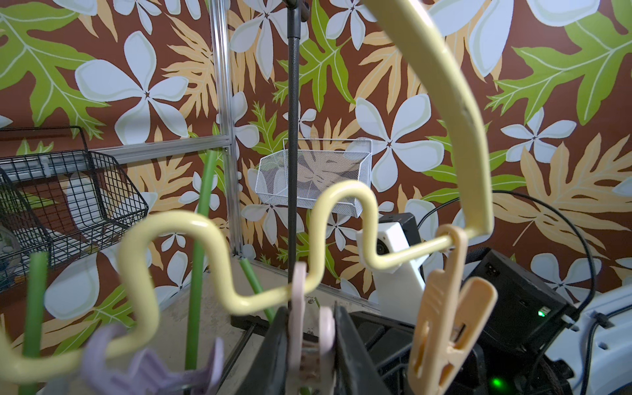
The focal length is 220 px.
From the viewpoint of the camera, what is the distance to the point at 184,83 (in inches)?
22.42

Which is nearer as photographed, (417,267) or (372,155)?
(417,267)

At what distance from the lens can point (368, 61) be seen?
49.8 cm

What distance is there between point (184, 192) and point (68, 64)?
325 millimetres

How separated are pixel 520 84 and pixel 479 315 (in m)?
0.490

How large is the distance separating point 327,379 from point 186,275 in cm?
74.1

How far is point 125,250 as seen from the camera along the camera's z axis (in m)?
0.071

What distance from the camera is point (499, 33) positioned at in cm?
39.9

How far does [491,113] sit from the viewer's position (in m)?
0.435

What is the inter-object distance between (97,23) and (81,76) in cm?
9.5

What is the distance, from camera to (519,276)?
175 mm

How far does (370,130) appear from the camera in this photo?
0.539m

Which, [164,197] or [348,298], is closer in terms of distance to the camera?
[164,197]

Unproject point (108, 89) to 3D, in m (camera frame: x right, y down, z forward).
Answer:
(-0.400, -0.192, 0.431)

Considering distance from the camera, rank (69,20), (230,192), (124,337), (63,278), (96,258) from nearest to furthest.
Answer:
(124,337) < (69,20) < (63,278) < (96,258) < (230,192)

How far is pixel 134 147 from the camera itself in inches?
18.33

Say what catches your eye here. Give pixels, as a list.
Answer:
- orange clothespin (442, 307)

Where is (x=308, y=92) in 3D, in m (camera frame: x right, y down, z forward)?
(-0.014, -0.248, 0.579)
